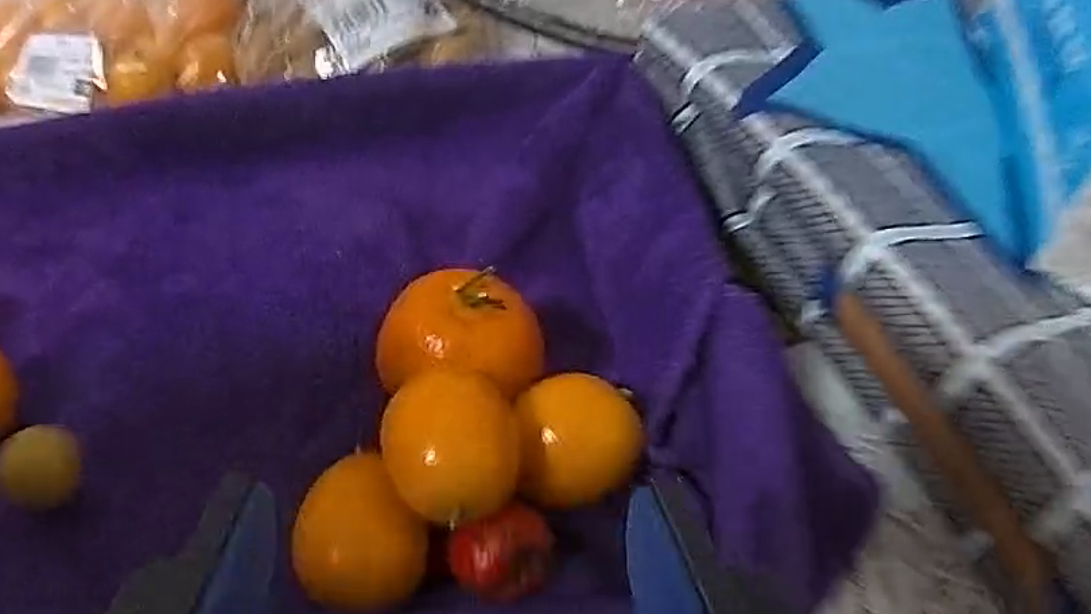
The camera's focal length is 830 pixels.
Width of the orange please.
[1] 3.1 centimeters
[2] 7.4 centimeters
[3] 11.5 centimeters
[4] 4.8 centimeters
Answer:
1
